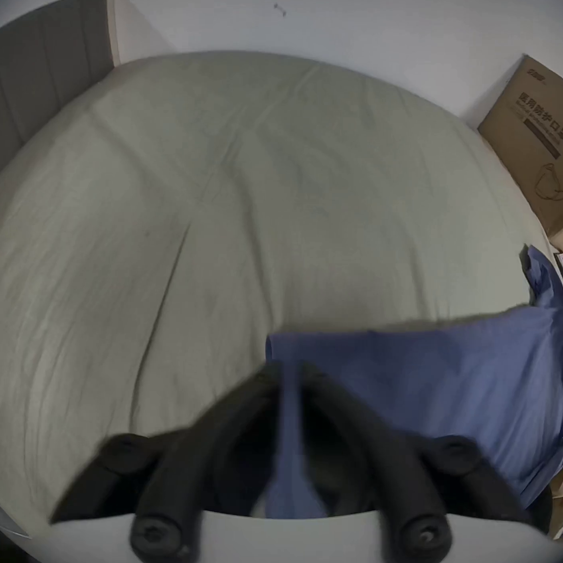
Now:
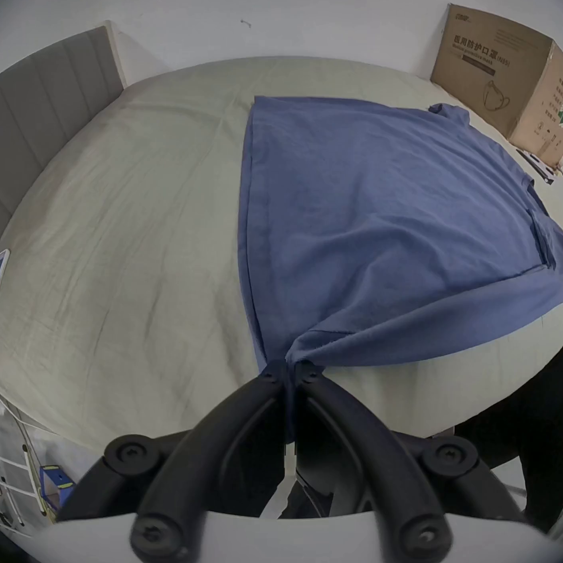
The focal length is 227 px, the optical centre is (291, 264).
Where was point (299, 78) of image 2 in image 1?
[338, 110]
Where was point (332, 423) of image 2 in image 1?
on the gripper
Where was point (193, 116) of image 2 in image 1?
[143, 184]
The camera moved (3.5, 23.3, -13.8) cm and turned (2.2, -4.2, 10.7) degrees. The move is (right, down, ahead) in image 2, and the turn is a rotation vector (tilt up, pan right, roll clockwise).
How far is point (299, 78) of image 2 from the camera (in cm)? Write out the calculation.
Match in image 1: (338, 110)
Lens distortion: too large to triangulate
Depth by eye ≈ 47.6 cm
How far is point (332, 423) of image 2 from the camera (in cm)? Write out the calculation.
Match in image 1: it moves with the camera, so can't triangulate
Depth by eye ≈ 6.1 cm
